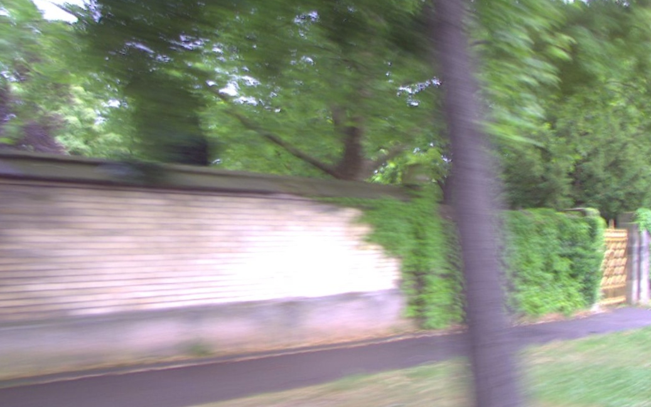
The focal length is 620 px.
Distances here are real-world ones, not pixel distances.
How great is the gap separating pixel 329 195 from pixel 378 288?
6.98 ft

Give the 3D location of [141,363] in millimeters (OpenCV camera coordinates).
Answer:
(-2256, 1886, 7311)

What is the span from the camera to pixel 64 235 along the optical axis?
7148 millimetres

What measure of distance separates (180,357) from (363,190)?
15.4ft

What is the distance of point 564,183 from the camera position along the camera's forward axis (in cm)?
2229

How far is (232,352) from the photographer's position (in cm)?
864

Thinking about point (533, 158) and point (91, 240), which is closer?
point (91, 240)

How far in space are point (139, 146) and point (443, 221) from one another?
25.3 ft

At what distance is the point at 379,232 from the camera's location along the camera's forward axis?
11508mm

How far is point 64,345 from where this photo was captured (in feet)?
22.9

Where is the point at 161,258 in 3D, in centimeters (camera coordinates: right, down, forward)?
(-221, 70, 815)

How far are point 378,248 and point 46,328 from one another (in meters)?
6.41

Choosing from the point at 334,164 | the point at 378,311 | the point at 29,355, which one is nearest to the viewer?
the point at 29,355

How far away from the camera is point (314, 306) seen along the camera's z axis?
1023 cm

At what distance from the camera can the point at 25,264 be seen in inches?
267

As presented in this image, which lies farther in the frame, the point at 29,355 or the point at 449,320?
the point at 449,320

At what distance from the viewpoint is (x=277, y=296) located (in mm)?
9735

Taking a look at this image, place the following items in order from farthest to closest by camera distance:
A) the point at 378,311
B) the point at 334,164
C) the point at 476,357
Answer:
1. the point at 334,164
2. the point at 378,311
3. the point at 476,357

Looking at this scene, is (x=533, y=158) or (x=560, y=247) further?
(x=533, y=158)

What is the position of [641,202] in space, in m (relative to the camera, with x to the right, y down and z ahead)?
(10.49, 0.05, 22.49)

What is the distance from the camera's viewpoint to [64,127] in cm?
1432

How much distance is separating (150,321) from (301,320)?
283 centimetres

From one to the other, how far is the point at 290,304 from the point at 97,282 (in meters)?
3.37
